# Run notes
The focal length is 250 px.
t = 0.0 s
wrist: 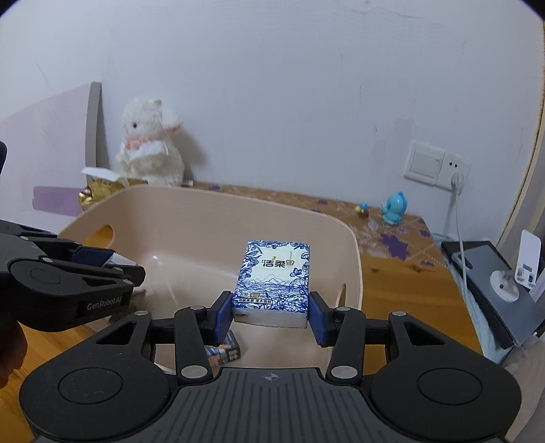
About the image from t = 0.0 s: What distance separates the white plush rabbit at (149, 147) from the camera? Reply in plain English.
17.2 inches, roughly.

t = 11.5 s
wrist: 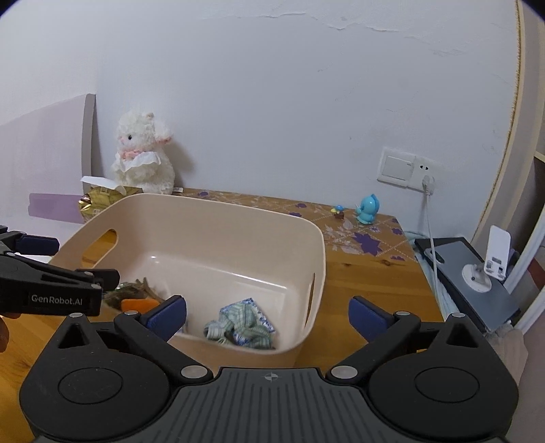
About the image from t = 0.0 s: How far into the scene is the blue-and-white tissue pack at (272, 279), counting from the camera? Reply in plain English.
Roughly 5.3 inches from the viewpoint.

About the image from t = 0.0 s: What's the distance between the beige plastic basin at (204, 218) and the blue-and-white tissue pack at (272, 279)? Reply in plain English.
Roughly 7.7 inches in a straight line.

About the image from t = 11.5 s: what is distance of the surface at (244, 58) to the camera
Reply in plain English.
Around 17.5 inches.

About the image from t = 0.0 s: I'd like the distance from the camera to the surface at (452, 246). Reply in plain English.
Around 20.1 inches.

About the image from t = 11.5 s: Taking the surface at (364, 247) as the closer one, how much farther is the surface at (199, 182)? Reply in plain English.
It's 5.1 inches deeper.

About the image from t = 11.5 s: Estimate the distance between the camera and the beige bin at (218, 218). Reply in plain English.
13.5 inches.

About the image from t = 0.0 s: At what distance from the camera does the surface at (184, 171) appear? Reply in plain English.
Estimated at 22.5 inches.

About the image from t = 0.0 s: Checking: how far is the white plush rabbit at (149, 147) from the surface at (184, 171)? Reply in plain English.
roughly 5.4 inches

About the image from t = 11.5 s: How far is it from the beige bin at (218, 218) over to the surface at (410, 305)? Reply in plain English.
About 12.8 inches, straight-line.

